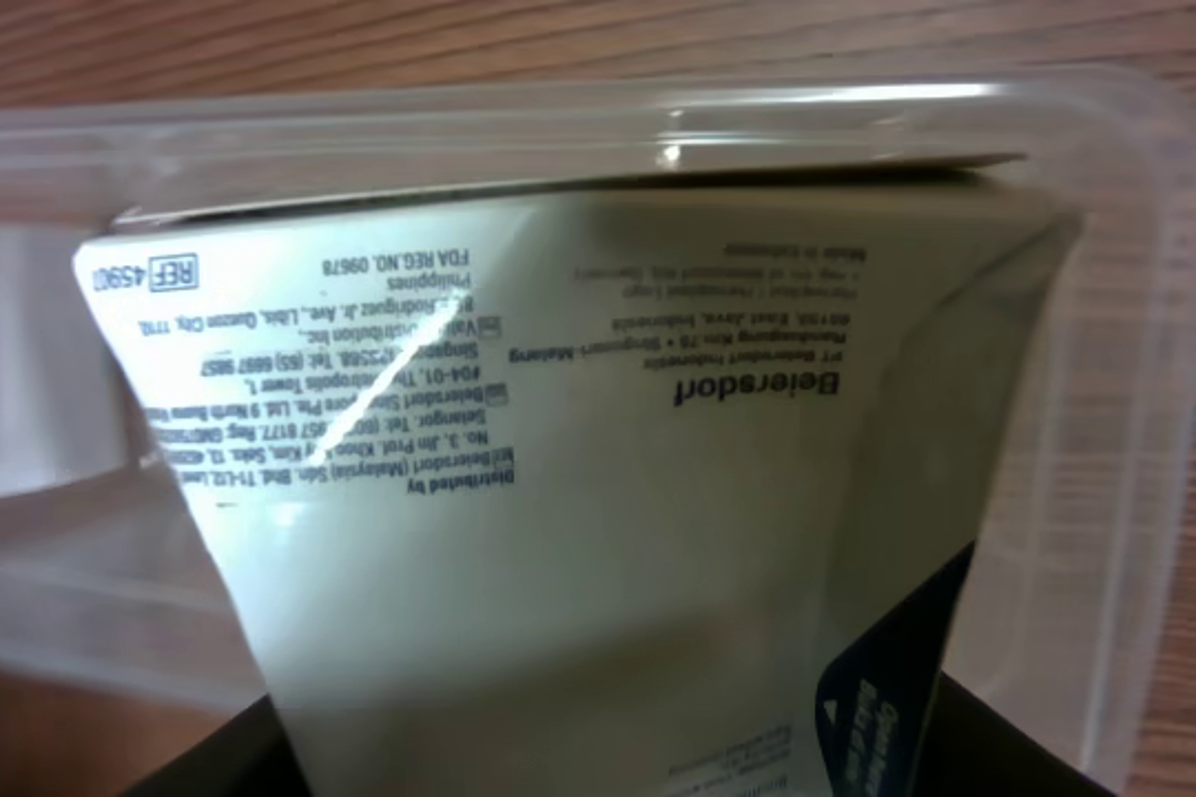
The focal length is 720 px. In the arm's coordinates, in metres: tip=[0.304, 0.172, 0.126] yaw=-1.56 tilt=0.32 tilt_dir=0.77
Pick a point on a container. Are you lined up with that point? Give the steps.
Container: at (47, 176)
Going straight down, the gripper lands at: (712, 423)
Gap right in the picture: about -0.255 m
Gap up in the picture: about 0.081 m
Picture right, in the arm's axes = (cos(yaw), sin(yaw)) = (cos(-1.56), sin(-1.56)) = (0.011, -1.000)
Picture up, in the arm's axes = (-sin(yaw), cos(yaw)) = (1.000, 0.011)
Move = gap right * picture right + gap up * picture up = -0.255 * (0.011, -1.000) + 0.081 * (1.000, 0.011) = (0.078, 0.256) m
Target = tip + move = (0.304, 0.172) + (0.078, 0.256) = (0.382, 0.428) m
Length of the move = sqrt(0.078^2 + 0.256^2) = 0.268 m
Lined up (within 0.02 m)? 0.268 >= 0.02, so no
